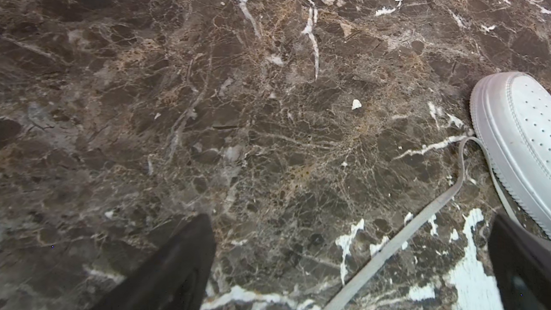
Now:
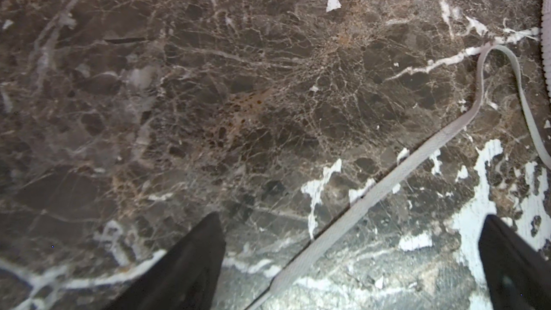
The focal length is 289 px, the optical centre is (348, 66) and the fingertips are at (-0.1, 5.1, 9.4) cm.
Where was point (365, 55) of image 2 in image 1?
[379, 140]
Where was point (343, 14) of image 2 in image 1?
[363, 111]
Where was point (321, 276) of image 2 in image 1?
out of view
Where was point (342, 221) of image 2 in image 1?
[365, 270]
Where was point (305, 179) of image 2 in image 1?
[338, 234]
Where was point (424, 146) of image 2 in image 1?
[423, 212]
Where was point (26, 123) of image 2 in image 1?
[160, 183]
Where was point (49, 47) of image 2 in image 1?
[179, 131]
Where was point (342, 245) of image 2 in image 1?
[366, 291]
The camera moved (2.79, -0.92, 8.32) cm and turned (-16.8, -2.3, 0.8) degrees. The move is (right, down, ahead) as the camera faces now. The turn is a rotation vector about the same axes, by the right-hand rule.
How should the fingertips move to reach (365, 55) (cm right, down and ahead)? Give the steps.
In image 1: (379, 140)
Lens distortion: small
Corrected for the turn = (379, 140) rotated by (16.8, 2.3, -0.8) degrees = (390, 53)
Parallax in x = 390 - 365 = 25 px
Pixels from centre = 390 - 348 = 42 px
Depth = (focal length * move right - pixels from centre * move ahead) / parallax = (289 * 2.79 - 42 * 8.32) / 25 = (806.31 - 349.44) / 25 = 456.87 / 25 = 18.3 cm
Right of the camera = (x - centre x) * depth / focal length = (365 - 348) * 18.3 / 289 = 1.1 cm
Down from the camera = (y - centre y) * depth / focal length = (55 - 66) * 18.3 / 289 = -0.7 cm
From the fingertips = (right, down, depth) - fingertips = (1.1, -0.7, 18.3) - (-0.1, 5.1, 9.4) = (1.2, -5.8, 8.9) cm
Would closing now pinch that exact spot? no
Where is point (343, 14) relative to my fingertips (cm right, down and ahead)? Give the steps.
In image 1: (363, 111)
Lens distortion: small
Corrected for the turn = (363, 111) rotated by (16.8, 2.3, -0.8) degrees = (375, 25)
Parallax in x = 375 - 343 = 32 px
Pixels from centre = 375 - 348 = 27 px
Depth = (focal length * move right - pixels from centre * move ahead) / parallax = (289 * 2.79 - 27 * 8.32) / 32 = (806.31 - 224.64) / 32 = 581.67 / 32 = 18.2 cm
Right of the camera ~ -0.4 cm
Down from the camera ~ -3.1 cm
From the fingertips = (right, down, depth) - fingertips = (-0.4, -3.1, 18.2) - (-0.1, 5.1, 9.4) = (-0.3, -8.2, 8.8) cm
Would closing now pinch that exact spot? no
